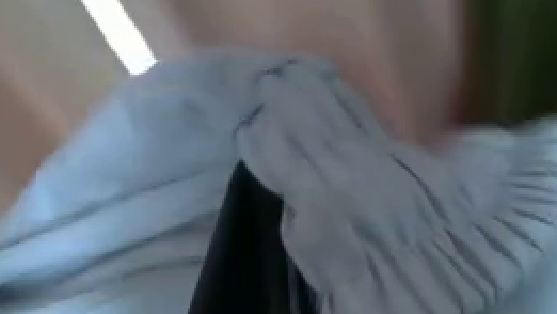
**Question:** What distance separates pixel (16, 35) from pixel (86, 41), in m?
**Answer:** 0.058 meters

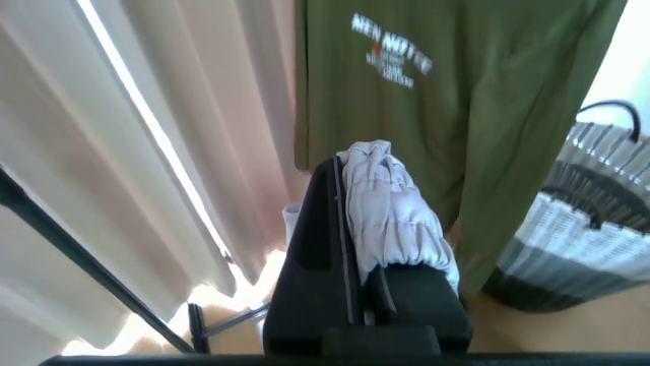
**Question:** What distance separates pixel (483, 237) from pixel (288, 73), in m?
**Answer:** 0.476 meters

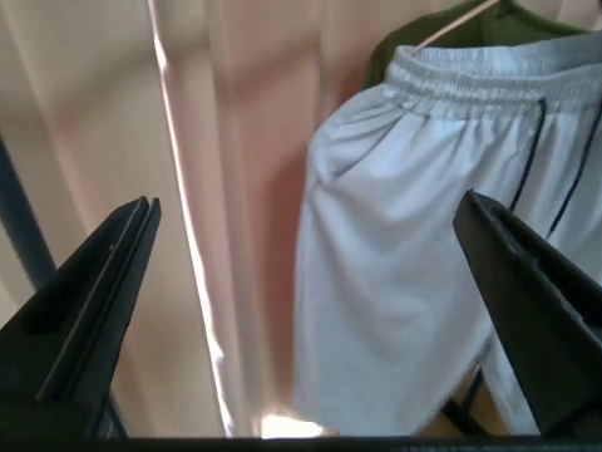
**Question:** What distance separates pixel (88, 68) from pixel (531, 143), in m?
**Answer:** 0.417 meters

